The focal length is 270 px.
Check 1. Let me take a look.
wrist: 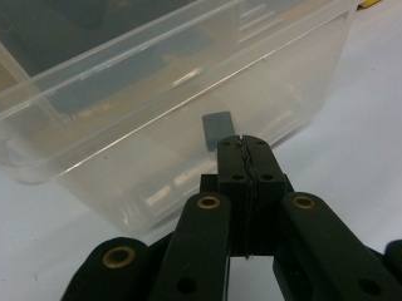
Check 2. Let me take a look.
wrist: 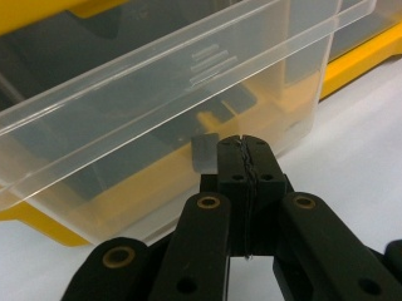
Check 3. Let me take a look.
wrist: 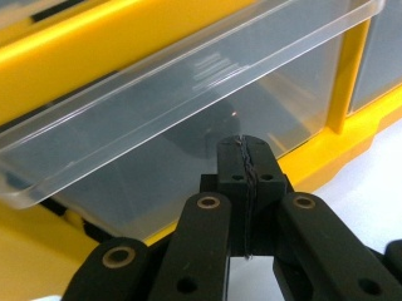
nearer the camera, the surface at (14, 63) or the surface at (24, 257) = The surface at (14, 63).
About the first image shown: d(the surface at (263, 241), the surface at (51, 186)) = 5 in.
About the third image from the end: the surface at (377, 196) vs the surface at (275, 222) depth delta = 2 in.
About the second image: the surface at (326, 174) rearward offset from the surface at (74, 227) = 1 in.
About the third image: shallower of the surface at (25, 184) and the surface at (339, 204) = The surface at (25, 184).
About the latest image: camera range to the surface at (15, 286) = 3 in.
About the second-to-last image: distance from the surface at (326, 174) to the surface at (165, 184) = 3 in.
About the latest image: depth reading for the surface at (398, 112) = 6 in.
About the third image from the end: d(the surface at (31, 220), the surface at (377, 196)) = 7 in.
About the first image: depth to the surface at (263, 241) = 3 in.
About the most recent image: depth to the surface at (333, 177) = 6 in.
